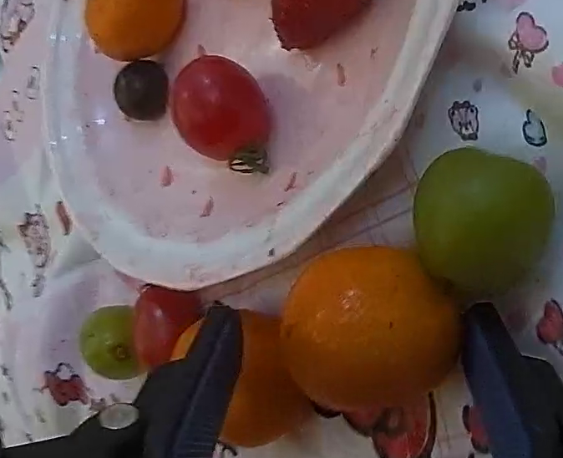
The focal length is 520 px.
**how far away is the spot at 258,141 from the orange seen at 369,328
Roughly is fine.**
Roughly 0.08 metres in a straight line.

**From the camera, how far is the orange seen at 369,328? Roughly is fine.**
The camera is 0.10 metres from the orange seen at 369,328.

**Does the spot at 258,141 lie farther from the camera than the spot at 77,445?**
Yes

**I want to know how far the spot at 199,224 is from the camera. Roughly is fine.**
The depth is 0.17 metres.

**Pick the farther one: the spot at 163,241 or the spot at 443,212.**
The spot at 163,241 is the farther one.

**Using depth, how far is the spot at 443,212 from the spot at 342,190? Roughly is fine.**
About 0.03 metres, straight-line.

